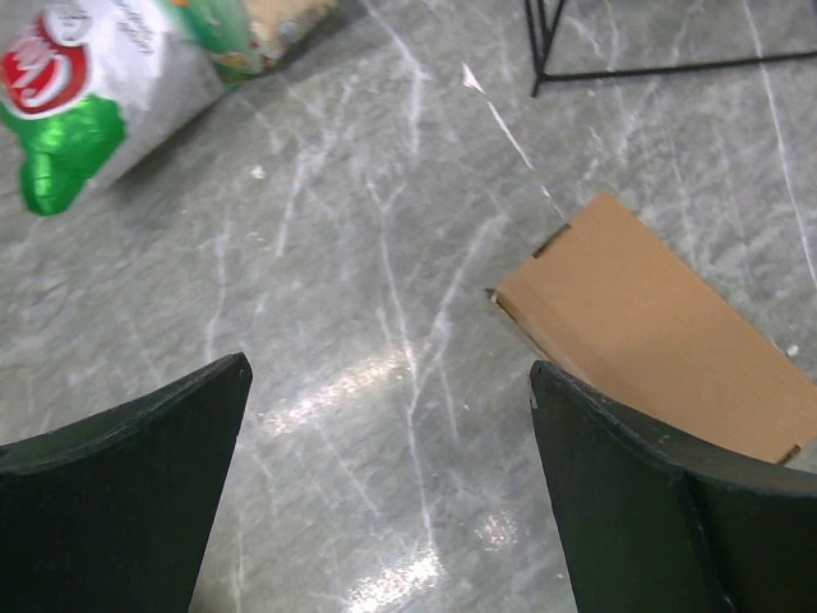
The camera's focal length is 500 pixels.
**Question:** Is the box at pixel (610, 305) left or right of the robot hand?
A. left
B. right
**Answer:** B

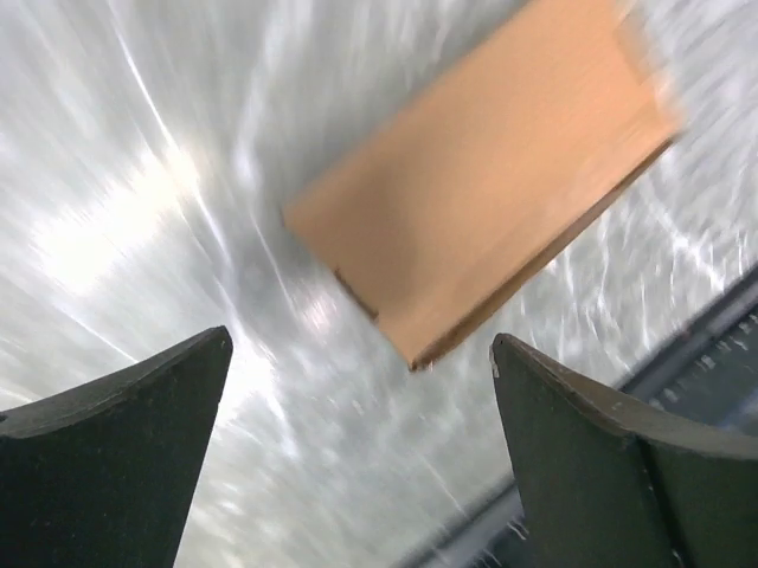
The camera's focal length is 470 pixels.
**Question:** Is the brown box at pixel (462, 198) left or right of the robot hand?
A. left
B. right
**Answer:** B

